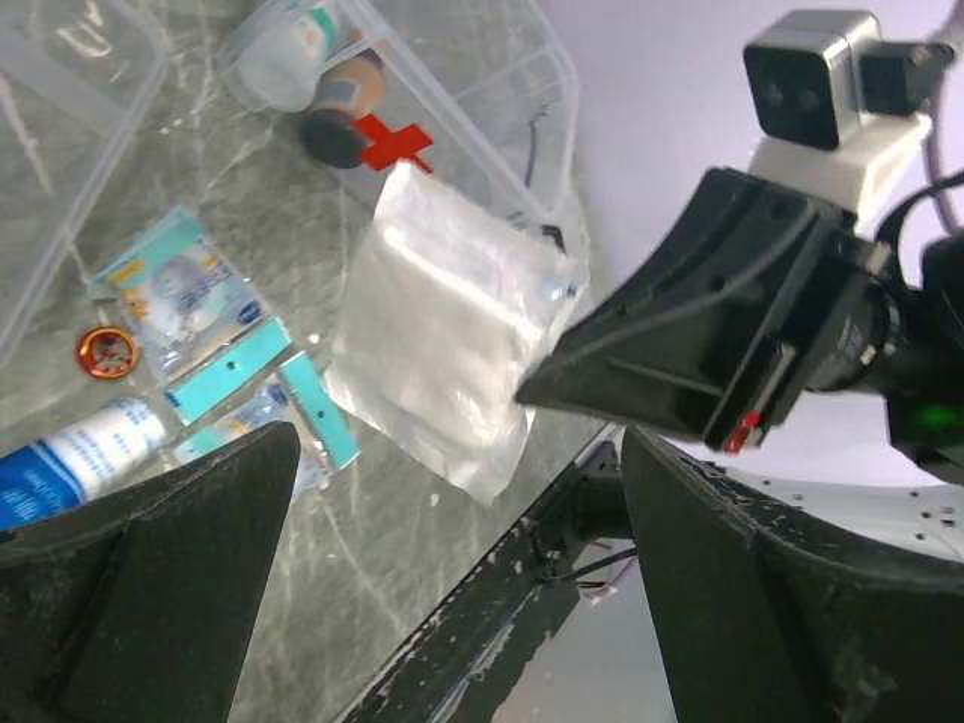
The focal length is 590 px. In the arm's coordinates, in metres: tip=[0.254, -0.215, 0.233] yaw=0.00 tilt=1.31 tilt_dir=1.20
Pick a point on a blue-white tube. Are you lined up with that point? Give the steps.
Blue-white tube: pixel (65, 470)
Spot straight below the gripper: (116, 473)
Offset right in the picture ~ -0.031 m
Offset up in the picture ~ -0.002 m
Picture right, in the arm's axes = (cos(yaw), sin(yaw)) = (cos(0.00), sin(0.00)) = (1.000, 0.000)
Picture up, in the arm's axes = (-sin(yaw), cos(yaw)) = (0.000, 1.000)
Move = offset right * picture right + offset up * picture up = -0.031 * (1.000, 0.000) + (-0.002) * (0.000, 1.000) = (-0.031, -0.002) m
Target = tip + move = (0.254, -0.215) + (-0.031, -0.002) = (0.223, -0.217) m
Length of the move = sqrt((-0.031)**2 + (-0.002)**2) = 0.031 m
Lined up (within 0.02 m)? 0.031 >= 0.02, so no
